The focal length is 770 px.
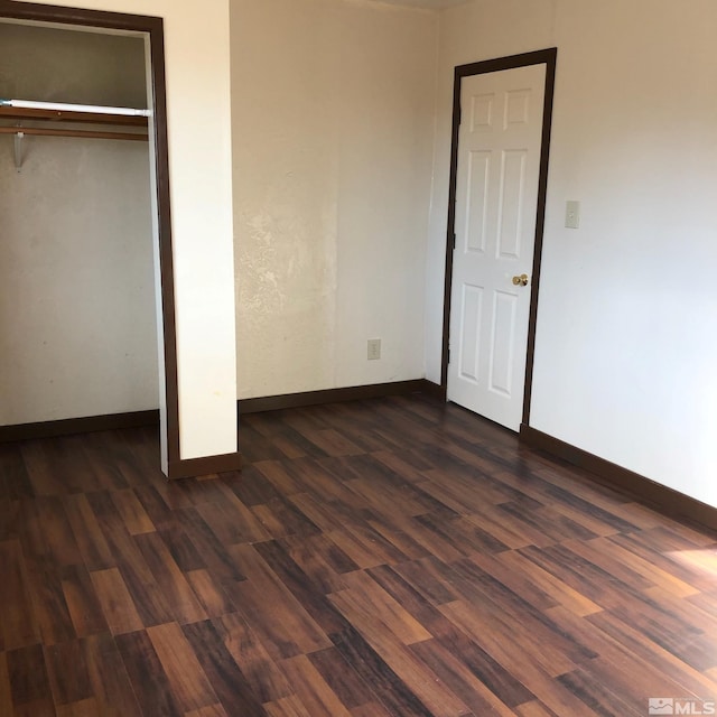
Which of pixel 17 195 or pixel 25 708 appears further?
pixel 17 195

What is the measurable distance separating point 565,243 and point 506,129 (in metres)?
0.82

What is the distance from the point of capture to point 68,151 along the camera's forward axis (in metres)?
4.08

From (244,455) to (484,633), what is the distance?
1.93 metres

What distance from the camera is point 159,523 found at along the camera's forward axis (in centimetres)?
330

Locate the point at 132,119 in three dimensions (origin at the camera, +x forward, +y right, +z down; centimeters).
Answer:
(392, -115, -122)

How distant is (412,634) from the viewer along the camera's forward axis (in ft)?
8.34

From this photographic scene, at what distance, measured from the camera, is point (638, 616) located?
2.69 meters

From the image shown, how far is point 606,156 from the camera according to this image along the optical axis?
3736 millimetres

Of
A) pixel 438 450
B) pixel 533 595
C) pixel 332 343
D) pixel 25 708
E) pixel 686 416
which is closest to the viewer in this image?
pixel 25 708

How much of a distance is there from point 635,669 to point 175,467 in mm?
2269

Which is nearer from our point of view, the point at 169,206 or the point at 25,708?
the point at 25,708

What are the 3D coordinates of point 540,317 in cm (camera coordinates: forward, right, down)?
(426, 101, -23)

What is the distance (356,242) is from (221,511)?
2178mm

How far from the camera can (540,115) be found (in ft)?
13.5

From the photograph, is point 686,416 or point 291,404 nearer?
point 686,416

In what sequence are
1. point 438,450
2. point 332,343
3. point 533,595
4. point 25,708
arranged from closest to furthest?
point 25,708 → point 533,595 → point 438,450 → point 332,343

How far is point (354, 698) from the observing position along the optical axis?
2230mm

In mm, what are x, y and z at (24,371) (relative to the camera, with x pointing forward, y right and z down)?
(4203, -1824, 70)

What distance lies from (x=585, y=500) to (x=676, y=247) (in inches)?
48.7

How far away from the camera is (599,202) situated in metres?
3.80

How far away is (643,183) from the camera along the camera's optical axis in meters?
3.55

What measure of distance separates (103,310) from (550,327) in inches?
97.7
